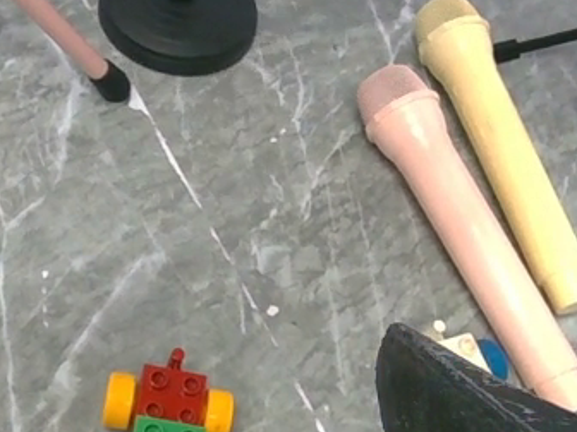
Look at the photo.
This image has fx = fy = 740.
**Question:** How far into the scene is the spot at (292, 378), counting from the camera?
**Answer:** about 403 mm

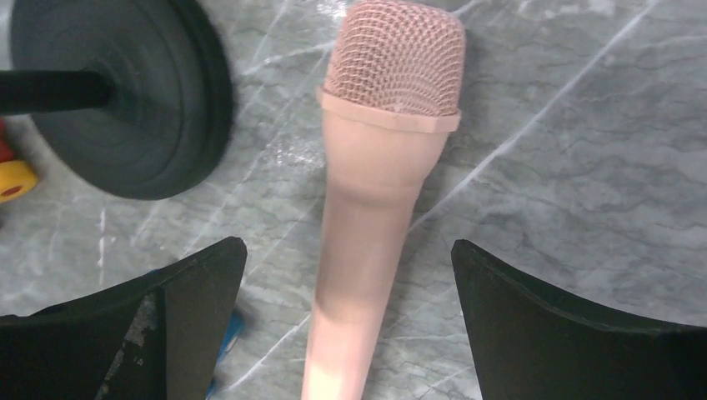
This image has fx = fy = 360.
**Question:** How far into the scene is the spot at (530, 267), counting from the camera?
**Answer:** about 159 mm

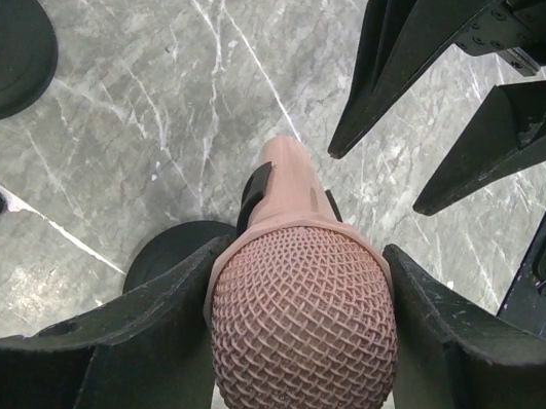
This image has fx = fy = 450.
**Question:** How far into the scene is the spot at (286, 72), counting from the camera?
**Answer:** about 397 mm

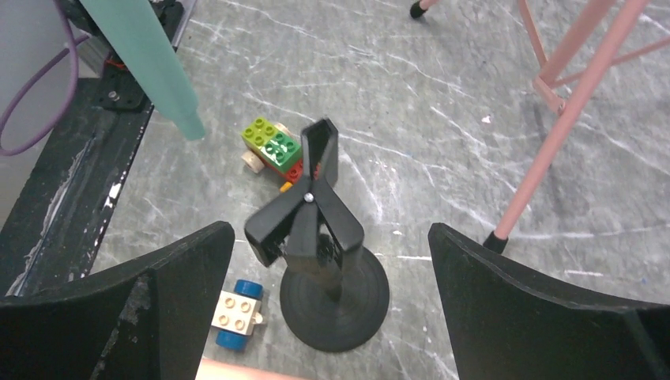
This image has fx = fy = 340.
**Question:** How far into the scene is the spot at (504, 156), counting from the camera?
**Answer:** about 404 mm

